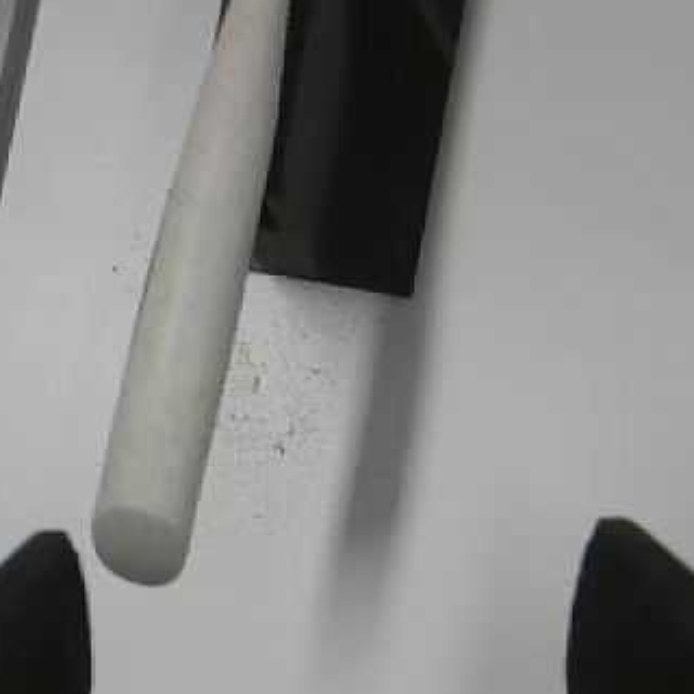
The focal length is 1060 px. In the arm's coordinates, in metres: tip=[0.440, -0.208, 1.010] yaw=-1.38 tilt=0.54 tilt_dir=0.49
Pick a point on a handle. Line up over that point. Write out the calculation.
Handle: pixel (187, 322)
Going straight down, the gripper lands at: (442, 527)
Error right in the picture ≈ -0.038 m
Error up in the picture ≈ 0.045 m
Picture right, in the arm's axes = (cos(yaw), sin(yaw)) = (cos(-1.38), sin(-1.38)) = (0.190, -0.982)
Picture up, in the arm's axes = (-sin(yaw), cos(yaw)) = (0.982, 0.190)
Move = error right × picture right + error up × picture up = -0.038 × (0.190, -0.982) + 0.045 × (0.982, 0.190) = (0.037, 0.046) m
Target = tip + move = (0.440, -0.208) + (0.037, 0.046) = (0.477, -0.162) m
Length of the move = √(0.037² + 0.046²) = 0.059 m
Already lined up (within 0.02 m)? 0.059 ≥ 0.02, so no
